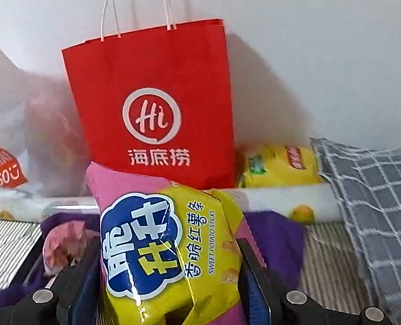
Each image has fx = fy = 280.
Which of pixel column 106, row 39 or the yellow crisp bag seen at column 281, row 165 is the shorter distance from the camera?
Pixel column 106, row 39.
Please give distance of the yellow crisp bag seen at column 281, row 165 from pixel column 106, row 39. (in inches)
12.9 in.
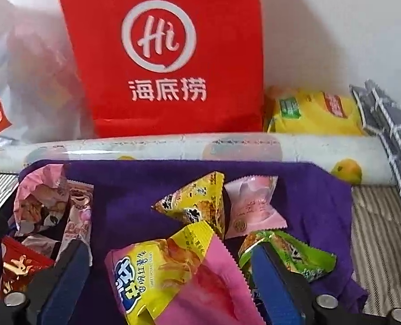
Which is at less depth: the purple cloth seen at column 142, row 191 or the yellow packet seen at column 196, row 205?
The yellow packet.
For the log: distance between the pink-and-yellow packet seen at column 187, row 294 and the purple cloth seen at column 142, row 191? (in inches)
6.6 in.
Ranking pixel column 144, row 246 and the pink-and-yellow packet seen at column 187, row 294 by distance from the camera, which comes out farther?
Pixel column 144, row 246.
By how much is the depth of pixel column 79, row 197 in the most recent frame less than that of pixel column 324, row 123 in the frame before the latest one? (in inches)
8.2 in.
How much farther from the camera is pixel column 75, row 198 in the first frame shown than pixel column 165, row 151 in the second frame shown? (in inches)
4.2 in.
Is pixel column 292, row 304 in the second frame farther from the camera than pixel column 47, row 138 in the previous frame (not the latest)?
No.
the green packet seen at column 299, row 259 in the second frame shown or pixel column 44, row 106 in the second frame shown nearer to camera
The green packet seen at column 299, row 259 in the second frame shown.
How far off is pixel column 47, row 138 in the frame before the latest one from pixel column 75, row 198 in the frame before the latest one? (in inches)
4.4 in.
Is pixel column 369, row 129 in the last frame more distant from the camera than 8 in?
Yes.
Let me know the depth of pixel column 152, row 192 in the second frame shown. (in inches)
11.5 in.
